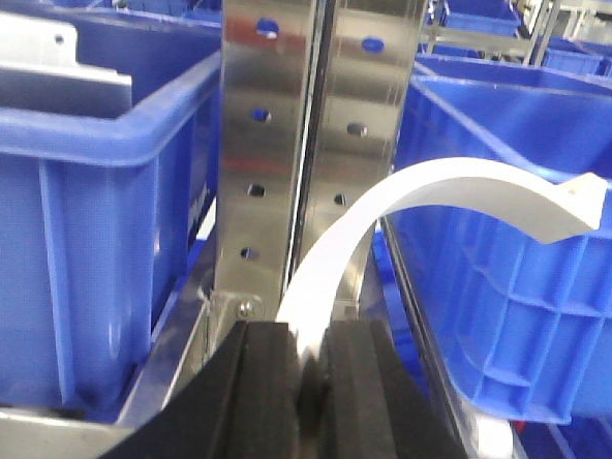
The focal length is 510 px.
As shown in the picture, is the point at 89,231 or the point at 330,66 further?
the point at 330,66

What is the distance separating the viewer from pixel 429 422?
8.0cm

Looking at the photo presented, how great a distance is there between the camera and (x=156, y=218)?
295 millimetres

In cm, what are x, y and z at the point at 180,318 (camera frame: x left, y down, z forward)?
(8.7, 6.1, 35.2)

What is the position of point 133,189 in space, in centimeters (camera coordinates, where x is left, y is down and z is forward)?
(8.4, -1.9, 24.6)

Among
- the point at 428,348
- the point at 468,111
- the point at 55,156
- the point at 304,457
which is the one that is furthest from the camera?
the point at 468,111

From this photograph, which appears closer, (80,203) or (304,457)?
(304,457)

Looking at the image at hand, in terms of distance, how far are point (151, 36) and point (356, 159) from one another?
424mm

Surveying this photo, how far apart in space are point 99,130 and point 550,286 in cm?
26.1

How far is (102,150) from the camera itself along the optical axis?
214 mm

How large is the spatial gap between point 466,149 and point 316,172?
13.0 centimetres

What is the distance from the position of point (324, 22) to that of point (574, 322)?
23.0 cm

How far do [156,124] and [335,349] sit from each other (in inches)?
6.78

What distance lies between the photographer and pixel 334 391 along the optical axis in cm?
8.8

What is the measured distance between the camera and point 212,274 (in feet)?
1.259

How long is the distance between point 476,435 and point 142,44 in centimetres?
55.5

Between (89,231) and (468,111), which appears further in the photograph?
(468,111)

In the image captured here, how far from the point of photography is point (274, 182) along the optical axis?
316mm

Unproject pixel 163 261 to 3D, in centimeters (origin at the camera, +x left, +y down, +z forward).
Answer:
(9.6, 2.1, 34.3)

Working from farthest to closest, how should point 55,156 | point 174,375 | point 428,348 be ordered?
1. point 428,348
2. point 174,375
3. point 55,156

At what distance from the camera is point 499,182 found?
16.9 centimetres

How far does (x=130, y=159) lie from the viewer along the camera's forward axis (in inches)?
8.70

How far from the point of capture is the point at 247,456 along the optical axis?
0.075 metres
